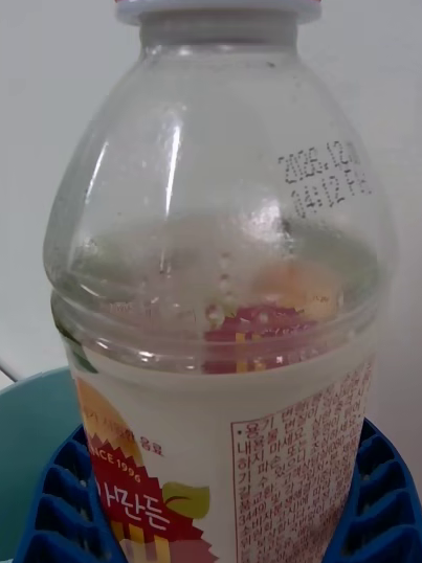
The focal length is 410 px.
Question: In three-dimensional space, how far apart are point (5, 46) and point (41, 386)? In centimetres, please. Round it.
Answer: 26 centimeters

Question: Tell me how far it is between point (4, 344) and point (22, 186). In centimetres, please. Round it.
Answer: 37 centimeters

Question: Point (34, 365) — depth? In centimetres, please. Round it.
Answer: 60 centimeters

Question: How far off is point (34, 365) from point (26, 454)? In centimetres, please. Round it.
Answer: 28 centimeters

